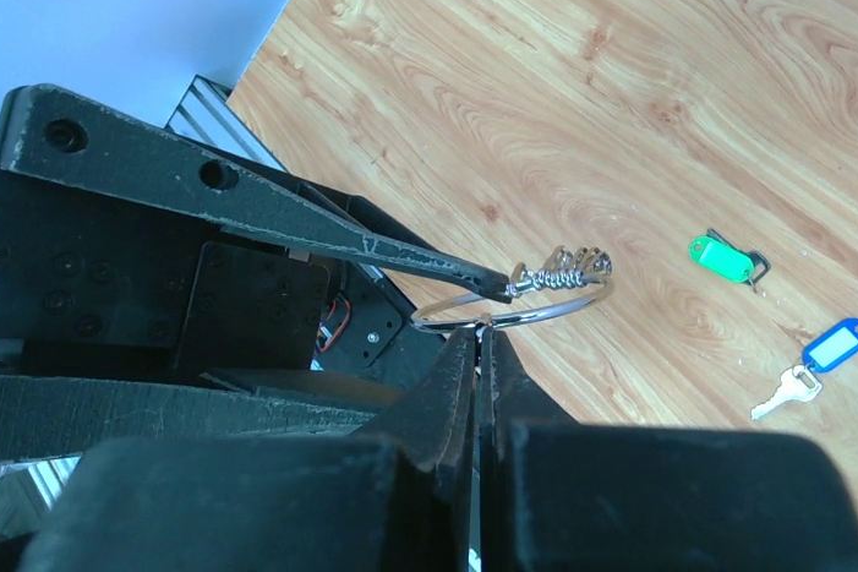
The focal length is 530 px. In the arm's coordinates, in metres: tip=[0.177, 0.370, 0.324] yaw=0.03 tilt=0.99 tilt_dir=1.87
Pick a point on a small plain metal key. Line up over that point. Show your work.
Small plain metal key: at (793, 391)
Spot straight below the gripper: (613, 317)
Error right in the picture: about 0.129 m
Error up in the picture: about -0.054 m
Picture right, in the arm's axes = (cos(yaw), sin(yaw)) = (cos(0.03), sin(0.03)) = (1.000, 0.030)
Picture up, in the arm's axes = (-sin(yaw), cos(yaw)) = (-0.030, 1.000)
Move = error right * picture right + error up * picture up = 0.129 * (1.000, 0.030) + (-0.054) * (-0.030, 1.000) = (0.131, -0.050) m
Goal = tip + move = (0.177, 0.370) + (0.131, -0.050) = (0.308, 0.320) m
Distance to move = sqrt(0.131^2 + (-0.050)^2) = 0.140 m
Lined up already (within 0.02 m)? 0.140 >= 0.02, so no
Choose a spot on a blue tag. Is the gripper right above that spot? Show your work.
Blue tag: at (843, 339)
Spot straight below the gripper: (613, 317)
Error right in the picture: about 0.162 m
Error up in the picture: about -0.016 m
Picture right, in the arm's axes = (cos(yaw), sin(yaw)) = (cos(0.03), sin(0.03)) = (1.000, 0.030)
Picture up, in the arm's axes = (-sin(yaw), cos(yaw)) = (-0.030, 1.000)
Move = error right * picture right + error up * picture up = 0.162 * (1.000, 0.030) + (-0.016) * (-0.030, 1.000) = (0.162, -0.011) m
Goal = tip + move = (0.177, 0.370) + (0.162, -0.011) = (0.339, 0.359) m
Distance to move = sqrt(0.162^2 + (-0.011)^2) = 0.162 m
Lined up (within 0.02 m)? 0.162 >= 0.02, so no
